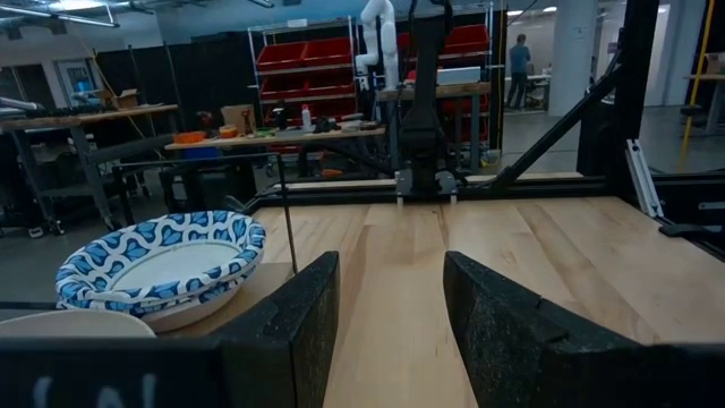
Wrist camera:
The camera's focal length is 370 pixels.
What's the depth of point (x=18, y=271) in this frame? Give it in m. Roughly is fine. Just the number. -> 2.5
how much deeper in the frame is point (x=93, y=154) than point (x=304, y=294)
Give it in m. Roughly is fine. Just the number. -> 2.7
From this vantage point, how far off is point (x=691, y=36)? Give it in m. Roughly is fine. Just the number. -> 4.2
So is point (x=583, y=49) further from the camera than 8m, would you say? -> No
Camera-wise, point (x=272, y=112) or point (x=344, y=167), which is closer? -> point (x=344, y=167)
